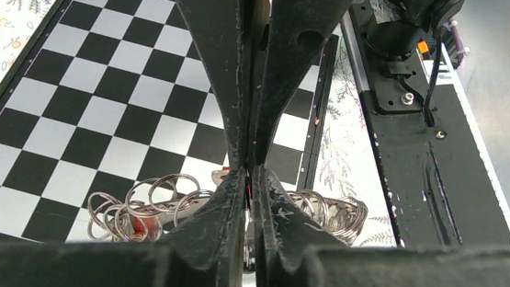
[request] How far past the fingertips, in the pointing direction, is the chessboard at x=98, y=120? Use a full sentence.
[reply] Measured along the approach axis, the fingertips are short of the chessboard at x=98, y=120 by 6.5 inches.
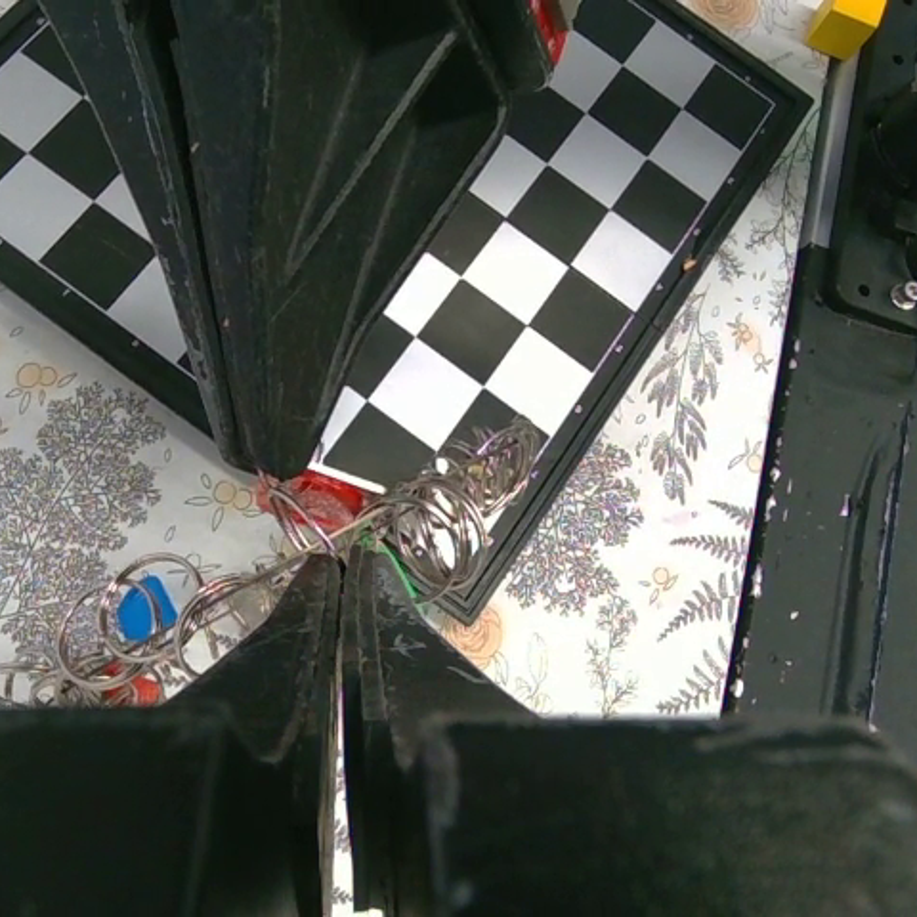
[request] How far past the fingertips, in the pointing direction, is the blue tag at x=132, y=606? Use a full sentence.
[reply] Measured along the approach axis, the fingertips are short of the blue tag at x=132, y=606 by 3.4 inches.
